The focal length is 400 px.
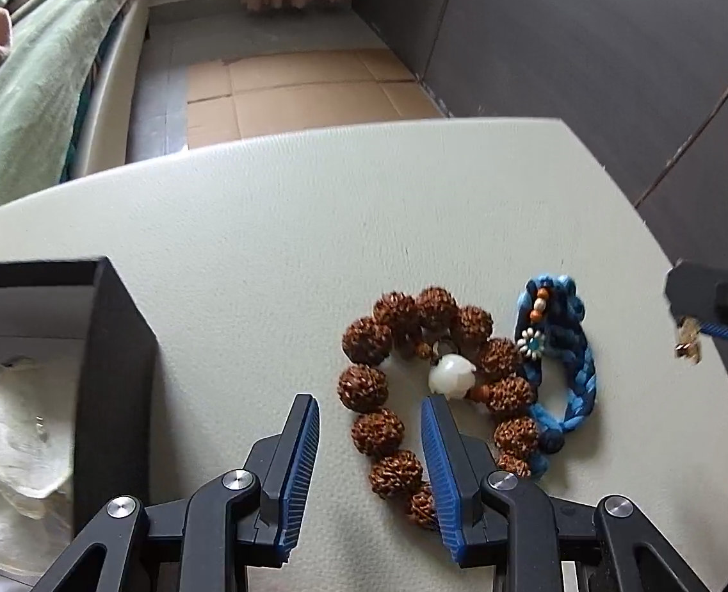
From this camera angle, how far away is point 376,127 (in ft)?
0.757

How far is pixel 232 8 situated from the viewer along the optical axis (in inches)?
46.45

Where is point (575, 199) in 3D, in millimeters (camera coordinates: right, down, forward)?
(139, -64, 228)

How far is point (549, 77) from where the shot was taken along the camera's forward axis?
623 mm

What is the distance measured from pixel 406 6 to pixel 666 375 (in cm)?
125.7

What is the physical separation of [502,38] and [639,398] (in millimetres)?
833

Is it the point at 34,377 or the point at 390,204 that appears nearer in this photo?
the point at 34,377

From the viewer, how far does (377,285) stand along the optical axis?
175 millimetres

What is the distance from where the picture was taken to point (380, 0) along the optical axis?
3.647ft

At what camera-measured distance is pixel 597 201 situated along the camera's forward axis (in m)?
0.232

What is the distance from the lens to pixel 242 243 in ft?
0.573

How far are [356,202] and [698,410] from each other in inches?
9.28

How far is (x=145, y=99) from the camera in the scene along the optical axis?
87.4cm

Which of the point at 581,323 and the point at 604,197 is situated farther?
the point at 604,197

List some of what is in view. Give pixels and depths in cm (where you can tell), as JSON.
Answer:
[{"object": "dark wall", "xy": [620, 18], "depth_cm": 42.1}, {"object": "cream table", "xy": [300, 243], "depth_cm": 18.0}, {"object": "blue braided bracelet", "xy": [562, 363]}, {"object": "open black box", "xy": [12, 422]}, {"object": "brown bead bracelet", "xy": [403, 390]}]

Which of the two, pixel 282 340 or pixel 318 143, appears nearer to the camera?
pixel 282 340

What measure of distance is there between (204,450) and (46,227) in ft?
0.495

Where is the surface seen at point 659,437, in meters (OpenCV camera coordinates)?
(0.157, 0.074, 0.155)
